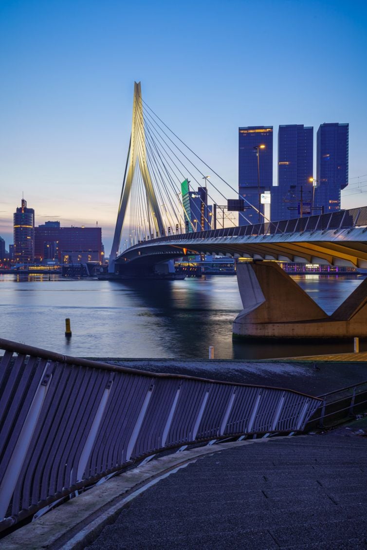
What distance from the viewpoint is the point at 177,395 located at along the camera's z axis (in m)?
5.25

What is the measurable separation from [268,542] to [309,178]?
4021 centimetres

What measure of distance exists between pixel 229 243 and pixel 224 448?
28.6 meters

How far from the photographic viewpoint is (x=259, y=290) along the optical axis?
36125mm

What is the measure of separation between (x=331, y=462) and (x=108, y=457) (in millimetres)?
2621

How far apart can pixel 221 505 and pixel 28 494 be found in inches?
51.1

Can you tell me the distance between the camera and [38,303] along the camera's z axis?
208 feet

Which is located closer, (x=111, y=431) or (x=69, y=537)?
(x=69, y=537)

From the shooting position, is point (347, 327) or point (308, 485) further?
point (347, 327)

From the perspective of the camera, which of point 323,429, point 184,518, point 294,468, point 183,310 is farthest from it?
point 183,310

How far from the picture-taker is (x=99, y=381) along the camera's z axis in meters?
3.46

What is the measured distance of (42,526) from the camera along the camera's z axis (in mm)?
2697

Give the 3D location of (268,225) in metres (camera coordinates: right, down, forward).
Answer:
(4.84, -2.83, 28.23)

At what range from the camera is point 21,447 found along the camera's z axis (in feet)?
8.55

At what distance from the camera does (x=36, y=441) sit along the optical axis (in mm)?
2771

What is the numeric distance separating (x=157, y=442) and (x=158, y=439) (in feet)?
0.10

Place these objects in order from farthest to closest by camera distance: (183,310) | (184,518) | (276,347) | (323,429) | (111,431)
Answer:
(183,310)
(276,347)
(323,429)
(111,431)
(184,518)

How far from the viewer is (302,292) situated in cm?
3553

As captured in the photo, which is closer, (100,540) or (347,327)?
(100,540)

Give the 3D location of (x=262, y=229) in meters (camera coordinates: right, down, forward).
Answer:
(4.63, -2.71, 29.38)

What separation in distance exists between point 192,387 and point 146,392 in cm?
130

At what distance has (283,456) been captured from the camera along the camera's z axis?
548cm

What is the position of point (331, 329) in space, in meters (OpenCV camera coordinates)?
(9.78, 3.62, 32.97)
